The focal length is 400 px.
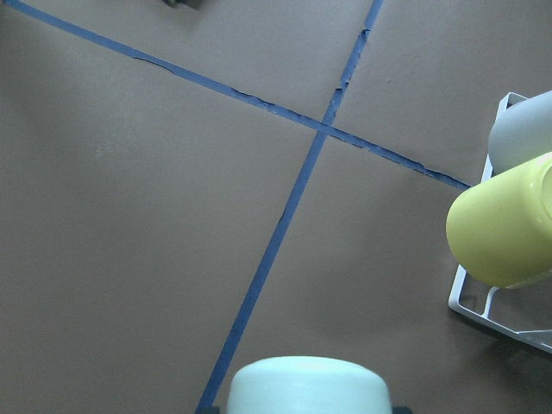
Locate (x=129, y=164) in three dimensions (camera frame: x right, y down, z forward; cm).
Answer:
(-13.1, -4.0, 35.7)

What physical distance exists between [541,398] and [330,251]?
0.674ft

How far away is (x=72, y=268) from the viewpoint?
324 millimetres

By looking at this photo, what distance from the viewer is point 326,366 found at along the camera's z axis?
133 mm

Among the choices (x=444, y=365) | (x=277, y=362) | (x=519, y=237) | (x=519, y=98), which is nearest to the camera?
(x=277, y=362)

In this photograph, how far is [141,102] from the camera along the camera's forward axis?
37.9 centimetres

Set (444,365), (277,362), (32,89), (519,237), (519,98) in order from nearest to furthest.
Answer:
(277,362), (519,237), (444,365), (32,89), (519,98)

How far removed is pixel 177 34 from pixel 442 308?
1.184 ft

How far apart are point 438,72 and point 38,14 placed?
1.352 feet

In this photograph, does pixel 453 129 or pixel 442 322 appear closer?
pixel 442 322

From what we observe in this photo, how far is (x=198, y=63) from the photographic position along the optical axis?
398 mm

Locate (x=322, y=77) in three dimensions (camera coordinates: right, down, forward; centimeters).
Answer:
(4.6, -13.3, 40.5)

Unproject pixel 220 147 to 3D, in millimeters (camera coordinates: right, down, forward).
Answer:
(-52, -57, 370)

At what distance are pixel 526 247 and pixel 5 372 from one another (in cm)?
36.0

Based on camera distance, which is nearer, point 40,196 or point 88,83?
point 40,196

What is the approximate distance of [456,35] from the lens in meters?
0.437

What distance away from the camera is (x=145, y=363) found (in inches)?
12.07

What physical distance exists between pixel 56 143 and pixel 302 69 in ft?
0.795

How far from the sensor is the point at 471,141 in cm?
39.6

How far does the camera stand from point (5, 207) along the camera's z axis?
0.336 metres

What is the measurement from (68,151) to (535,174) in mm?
354

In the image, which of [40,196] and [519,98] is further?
[519,98]

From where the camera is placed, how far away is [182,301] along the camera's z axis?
0.324 metres
